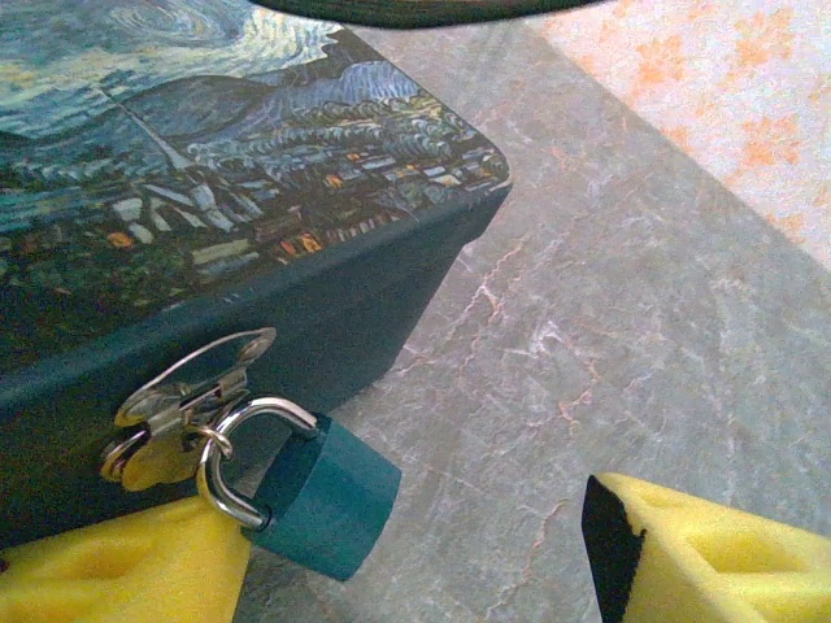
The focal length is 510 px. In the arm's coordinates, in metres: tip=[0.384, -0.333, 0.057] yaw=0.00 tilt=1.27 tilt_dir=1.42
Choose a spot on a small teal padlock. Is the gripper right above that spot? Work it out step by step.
Small teal padlock: pixel (318, 509)
Going straight down, the gripper lands at: (344, 573)
Error right in the picture: about -0.018 m
Error up in the picture: about -0.006 m, ignoring height (the point only appears above the landing spot because of the viewpoint)
Picture right, in the arm's axes = (cos(yaw), sin(yaw)) = (cos(0.00), sin(0.00)) = (1.000, 0.000)
Picture up, in the arm's axes = (-sin(yaw), cos(yaw)) = (0.000, 1.000)
Move = error right * picture right + error up * picture up = -0.018 * (1.000, 0.000) + (-0.006) * (0.000, 1.000) = (-0.018, -0.006) m
Target = tip + move = (0.384, -0.333) + (-0.018, -0.006) = (0.366, -0.339) m
Distance to move = sqrt((-0.018)^2 + (-0.006)^2) = 0.019 m
Lined up (within 0.02 m)? 0.019 < 0.02, so yes
